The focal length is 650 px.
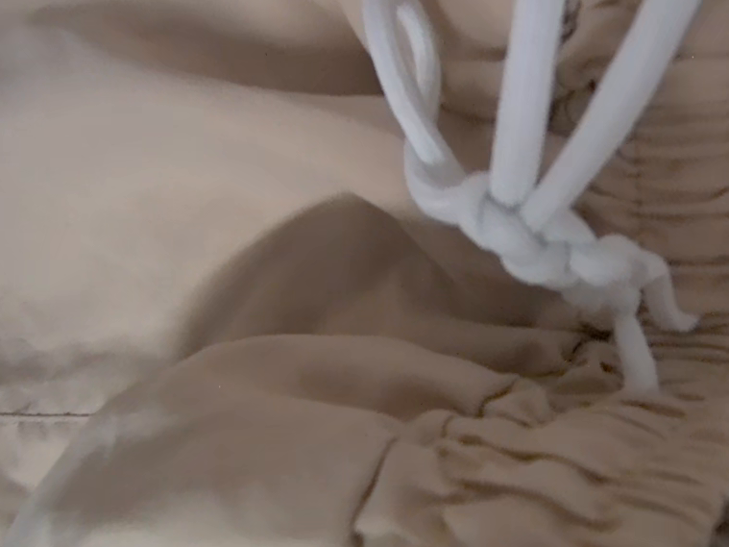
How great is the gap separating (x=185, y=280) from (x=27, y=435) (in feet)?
0.231

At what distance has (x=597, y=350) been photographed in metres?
0.106

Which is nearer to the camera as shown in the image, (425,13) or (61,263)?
(425,13)

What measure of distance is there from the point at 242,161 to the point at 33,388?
9.8cm

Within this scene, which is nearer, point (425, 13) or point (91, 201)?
point (425, 13)

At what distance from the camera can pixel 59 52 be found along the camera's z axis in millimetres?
166

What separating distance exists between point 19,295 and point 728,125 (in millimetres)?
183

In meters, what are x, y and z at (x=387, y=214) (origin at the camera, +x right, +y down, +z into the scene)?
(0.006, -0.011, 0.141)

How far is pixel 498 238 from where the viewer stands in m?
0.096

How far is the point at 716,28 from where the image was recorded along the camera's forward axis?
9.0 cm

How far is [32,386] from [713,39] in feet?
0.624

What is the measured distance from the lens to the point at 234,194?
0.517ft

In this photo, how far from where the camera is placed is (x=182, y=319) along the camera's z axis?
6.88 inches

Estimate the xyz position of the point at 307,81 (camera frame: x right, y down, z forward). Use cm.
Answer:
(-0.9, -3.5, 14.3)

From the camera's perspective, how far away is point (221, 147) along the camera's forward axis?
15.0 cm

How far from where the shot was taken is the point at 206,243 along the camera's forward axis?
6.59 inches
